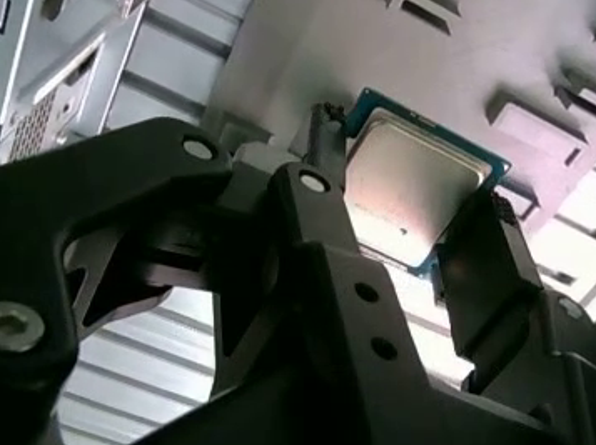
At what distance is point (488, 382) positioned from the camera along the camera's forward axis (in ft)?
0.392

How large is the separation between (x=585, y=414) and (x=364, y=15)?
0.293 m

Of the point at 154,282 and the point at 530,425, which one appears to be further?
the point at 154,282

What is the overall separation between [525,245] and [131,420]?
48.2 cm

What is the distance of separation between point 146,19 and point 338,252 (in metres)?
0.310

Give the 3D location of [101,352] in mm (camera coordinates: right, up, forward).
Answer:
(-147, -98, 510)

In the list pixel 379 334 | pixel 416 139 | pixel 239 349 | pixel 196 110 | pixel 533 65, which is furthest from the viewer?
pixel 196 110

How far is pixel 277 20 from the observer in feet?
1.161

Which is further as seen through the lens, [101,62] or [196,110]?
[196,110]

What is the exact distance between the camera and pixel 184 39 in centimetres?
37.0

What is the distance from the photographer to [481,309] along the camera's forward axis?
0.131 metres

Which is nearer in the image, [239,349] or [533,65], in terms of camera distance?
[239,349]

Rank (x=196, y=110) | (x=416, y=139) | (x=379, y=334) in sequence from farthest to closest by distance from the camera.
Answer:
1. (x=196, y=110)
2. (x=416, y=139)
3. (x=379, y=334)

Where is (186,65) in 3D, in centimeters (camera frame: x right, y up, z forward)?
(-6.2, 8.8, 37.9)

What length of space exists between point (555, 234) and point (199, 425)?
392 mm

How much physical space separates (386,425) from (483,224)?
86 millimetres

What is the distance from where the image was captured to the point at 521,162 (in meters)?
0.382

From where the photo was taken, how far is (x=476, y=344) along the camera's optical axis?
13.0 centimetres

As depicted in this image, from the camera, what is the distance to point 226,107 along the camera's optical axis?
0.385 metres

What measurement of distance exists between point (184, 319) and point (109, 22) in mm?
253

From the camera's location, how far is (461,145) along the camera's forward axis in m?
0.142

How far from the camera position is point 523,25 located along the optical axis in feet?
1.119

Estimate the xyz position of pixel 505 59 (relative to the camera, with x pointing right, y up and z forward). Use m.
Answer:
(0.113, 0.089, 0.352)
